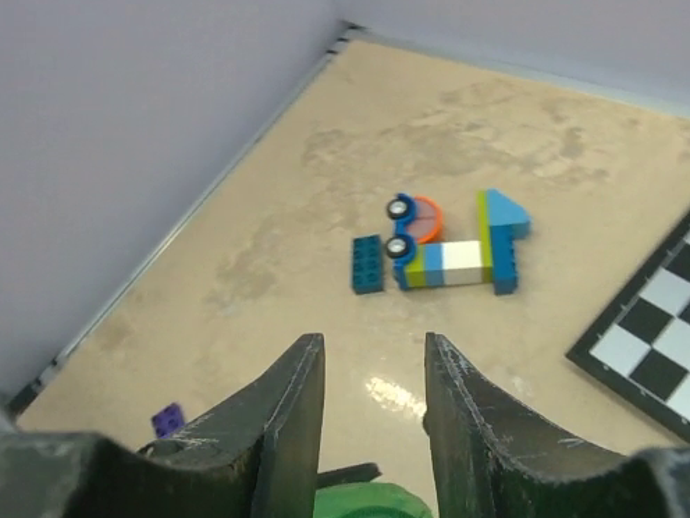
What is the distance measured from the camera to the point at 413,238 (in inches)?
21.48

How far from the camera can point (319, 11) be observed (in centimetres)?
87.2

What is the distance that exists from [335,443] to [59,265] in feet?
1.427

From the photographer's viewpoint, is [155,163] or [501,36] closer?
[501,36]

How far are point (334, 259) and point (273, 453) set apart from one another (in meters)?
0.554

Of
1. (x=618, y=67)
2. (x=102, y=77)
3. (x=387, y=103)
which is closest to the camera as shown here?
(x=618, y=67)

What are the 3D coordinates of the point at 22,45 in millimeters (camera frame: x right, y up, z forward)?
(-334, 222, 595)

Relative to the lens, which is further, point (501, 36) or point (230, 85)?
point (230, 85)

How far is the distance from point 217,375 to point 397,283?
0.222 m

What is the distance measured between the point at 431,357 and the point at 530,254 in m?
0.467

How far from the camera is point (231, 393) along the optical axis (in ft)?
1.939

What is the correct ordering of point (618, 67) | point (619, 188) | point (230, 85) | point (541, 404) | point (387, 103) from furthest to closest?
1. point (230, 85)
2. point (387, 103)
3. point (618, 67)
4. point (619, 188)
5. point (541, 404)

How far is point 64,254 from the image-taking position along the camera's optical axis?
0.711m

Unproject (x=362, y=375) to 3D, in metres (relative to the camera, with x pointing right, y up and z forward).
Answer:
(0.018, -0.117, 0.548)

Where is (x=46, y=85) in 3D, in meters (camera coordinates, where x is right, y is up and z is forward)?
(-0.327, 0.190, 0.626)

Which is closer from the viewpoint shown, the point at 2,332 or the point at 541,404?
the point at 541,404

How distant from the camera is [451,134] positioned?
680mm

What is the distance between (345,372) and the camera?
0.557 meters

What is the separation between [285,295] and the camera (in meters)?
0.635

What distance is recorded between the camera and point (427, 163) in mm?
667

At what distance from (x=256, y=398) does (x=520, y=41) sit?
2.332 ft

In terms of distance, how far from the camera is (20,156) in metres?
0.633

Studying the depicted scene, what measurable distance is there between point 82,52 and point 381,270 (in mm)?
419
